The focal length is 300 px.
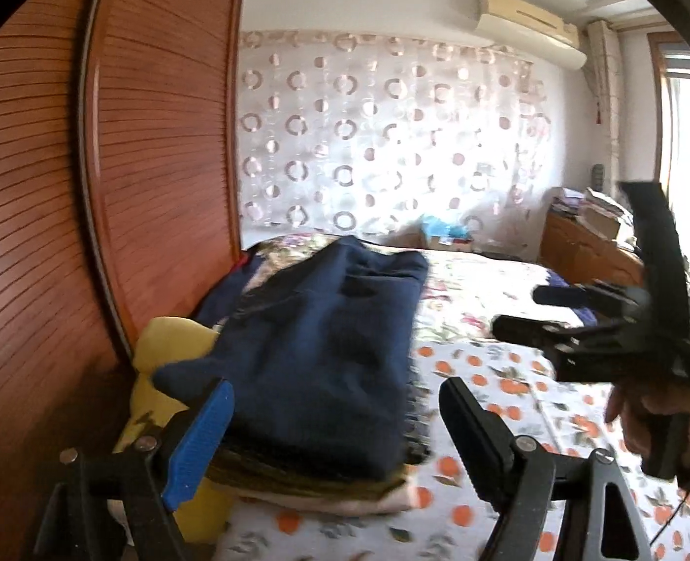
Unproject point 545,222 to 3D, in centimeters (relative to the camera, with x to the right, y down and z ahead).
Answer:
(146.5, -45.3, 187.3)

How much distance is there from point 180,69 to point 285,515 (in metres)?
0.97

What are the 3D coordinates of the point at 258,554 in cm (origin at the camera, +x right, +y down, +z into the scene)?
(-5.4, 17.2, 12.9)

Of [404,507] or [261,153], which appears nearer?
[404,507]

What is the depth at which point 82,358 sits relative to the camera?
0.43 meters

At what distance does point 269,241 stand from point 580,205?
186.7cm

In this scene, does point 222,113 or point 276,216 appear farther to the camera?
point 276,216

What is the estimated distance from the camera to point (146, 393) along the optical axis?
1.019ft

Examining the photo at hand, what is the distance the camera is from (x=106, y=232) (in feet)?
1.55

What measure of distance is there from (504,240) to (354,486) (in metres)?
2.14

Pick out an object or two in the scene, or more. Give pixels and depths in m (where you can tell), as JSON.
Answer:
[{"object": "navy garment", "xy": [324, 357]}, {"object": "curtain", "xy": [393, 135], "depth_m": 1.737}, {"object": "sheet", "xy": [442, 554], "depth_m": 0.132}, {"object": "slatted wooden wardrobe", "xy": [48, 194]}]

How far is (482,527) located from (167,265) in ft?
2.75

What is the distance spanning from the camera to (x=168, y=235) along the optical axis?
71.4 cm

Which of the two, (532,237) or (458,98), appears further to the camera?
(532,237)

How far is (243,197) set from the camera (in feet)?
6.38

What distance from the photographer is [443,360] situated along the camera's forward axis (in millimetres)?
323

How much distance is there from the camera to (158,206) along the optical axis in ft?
2.15

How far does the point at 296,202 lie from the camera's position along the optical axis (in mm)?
1949
